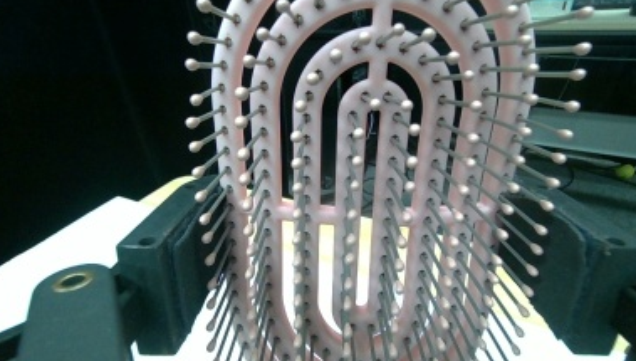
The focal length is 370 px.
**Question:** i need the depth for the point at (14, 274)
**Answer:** About 353 mm.

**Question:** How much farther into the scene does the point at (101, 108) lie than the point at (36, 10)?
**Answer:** About 177 mm.

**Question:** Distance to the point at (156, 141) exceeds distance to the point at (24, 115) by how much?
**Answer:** About 375 mm.

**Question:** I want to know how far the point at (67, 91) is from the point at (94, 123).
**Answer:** About 111 mm.

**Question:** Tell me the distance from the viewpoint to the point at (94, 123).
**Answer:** About 1094 mm.

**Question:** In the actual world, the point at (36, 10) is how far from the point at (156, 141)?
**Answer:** About 483 mm.

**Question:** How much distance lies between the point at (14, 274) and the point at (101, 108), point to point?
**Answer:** About 886 mm.

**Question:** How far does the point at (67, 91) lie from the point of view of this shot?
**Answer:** About 1013 mm.

